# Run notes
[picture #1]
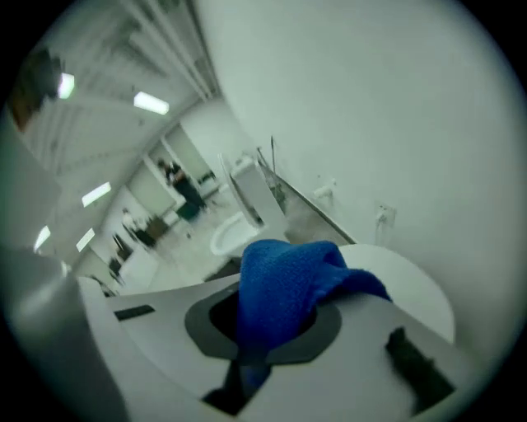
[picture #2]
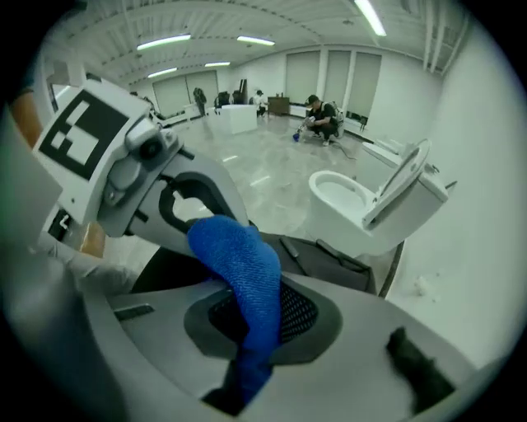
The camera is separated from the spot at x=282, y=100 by 3.5 metres.
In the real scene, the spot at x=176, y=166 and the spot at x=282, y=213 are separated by 1.0 metres, point to point.
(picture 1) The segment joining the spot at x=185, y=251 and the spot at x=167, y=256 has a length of 0.8 metres.
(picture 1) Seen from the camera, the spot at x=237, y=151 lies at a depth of 3.6 metres.
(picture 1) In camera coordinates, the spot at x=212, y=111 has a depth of 2.9 metres.
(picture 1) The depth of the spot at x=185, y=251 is 1.9 metres.
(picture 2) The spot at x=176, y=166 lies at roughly 0.1 metres from the camera.
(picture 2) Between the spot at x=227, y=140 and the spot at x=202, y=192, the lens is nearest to the spot at x=202, y=192.
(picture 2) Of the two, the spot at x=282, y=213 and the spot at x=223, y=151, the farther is the spot at x=223, y=151.
